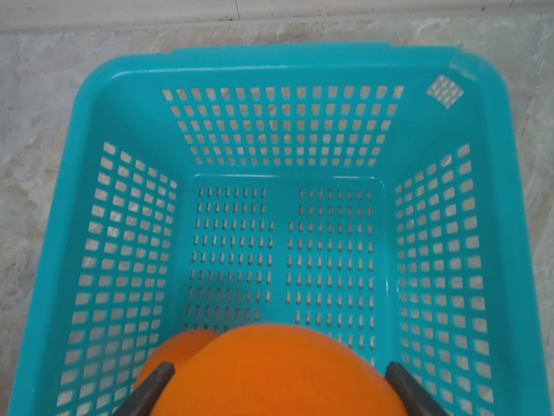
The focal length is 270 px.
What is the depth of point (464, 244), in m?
0.158
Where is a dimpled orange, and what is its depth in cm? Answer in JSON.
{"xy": [181, 340], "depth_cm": 19.2}
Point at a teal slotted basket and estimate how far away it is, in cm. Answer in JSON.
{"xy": [295, 184], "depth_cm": 26.7}
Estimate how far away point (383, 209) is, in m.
0.248
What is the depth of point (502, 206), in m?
0.135
